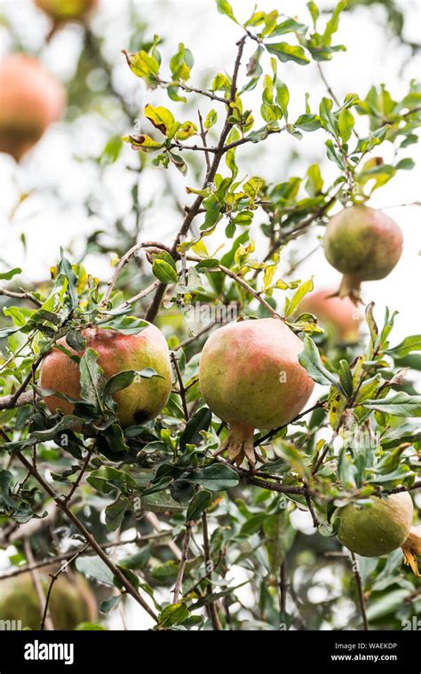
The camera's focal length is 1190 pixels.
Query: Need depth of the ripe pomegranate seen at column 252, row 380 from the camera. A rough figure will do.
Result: Roughly 896 millimeters.
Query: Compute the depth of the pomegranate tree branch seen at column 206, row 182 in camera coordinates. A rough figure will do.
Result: Roughly 958 millimeters.
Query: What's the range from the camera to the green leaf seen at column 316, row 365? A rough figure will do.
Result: Roughly 877 millimeters.
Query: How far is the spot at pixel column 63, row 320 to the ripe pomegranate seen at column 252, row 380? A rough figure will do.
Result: Roughly 149 millimeters.
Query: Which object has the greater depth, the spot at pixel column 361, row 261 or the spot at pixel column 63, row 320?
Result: The spot at pixel column 361, row 261.
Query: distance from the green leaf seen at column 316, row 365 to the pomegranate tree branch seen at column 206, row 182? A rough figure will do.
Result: Roughly 185 millimeters.
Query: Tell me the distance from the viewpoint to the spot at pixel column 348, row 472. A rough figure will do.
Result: Roughly 826 millimeters.
